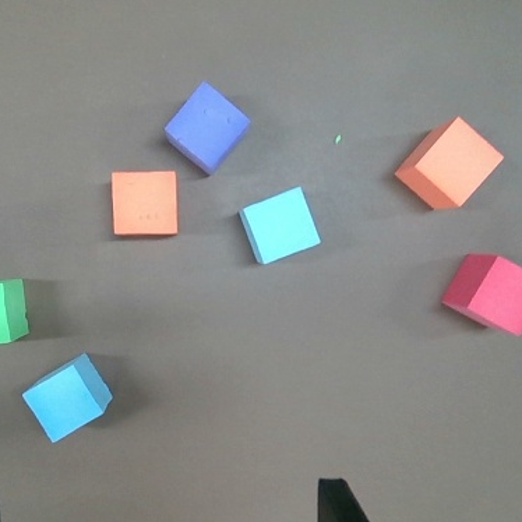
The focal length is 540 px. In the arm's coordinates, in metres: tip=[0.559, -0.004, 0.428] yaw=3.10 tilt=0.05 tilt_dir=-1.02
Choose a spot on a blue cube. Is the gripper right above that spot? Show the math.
Blue cube: pixel (208, 124)
Where the gripper would land: (192, 319)
Error right in the image ≈ 0.021 m
Error up in the image ≈ 0.195 m
Image right, in the arm's axes = (cos(yaw), sin(yaw)) = (cos(3.10), sin(3.10)) = (-0.999, 0.042)
Image up, in the arm's axes = (-sin(yaw), cos(yaw)) = (-0.042, -0.999)
Move = error right · image right + error up · image up = 0.021 · (-0.999, 0.042) + 0.195 · (-0.042, -0.999) = (-0.029, -0.194) m
Target = tip + move = (0.559, -0.004) + (-0.029, -0.194) = (0.530, -0.198) m
Distance to move = √((-0.029)² + (-0.194)²) = 0.196 m
Lined up (within 0.02 m)? 0.196 ≥ 0.02, so no
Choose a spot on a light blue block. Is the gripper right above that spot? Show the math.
Light blue block: pixel (279, 225)
Where the gripper would land: (192, 319)
Error right in the image ≈ 0.087 m
Error up in the image ≈ 0.098 m
Image right, in the arm's axes = (cos(yaw), sin(yaw)) = (cos(3.10), sin(3.10)) = (-0.999, 0.042)
Image up, in the arm's axes = (-sin(yaw), cos(yaw)) = (-0.042, -0.999)
Move = error right · image right + error up · image up = 0.087 · (-0.999, 0.042) + 0.098 · (-0.042, -0.999) = (-0.091, -0.094) m
Target = tip + move = (0.559, -0.004) + (-0.091, -0.094) = (0.468, -0.098) m
Distance to move = √((-0.091)² + (-0.094)²) = 0.131 m
Lined up (within 0.02 m)? 0.131 ≥ 0.02, so no
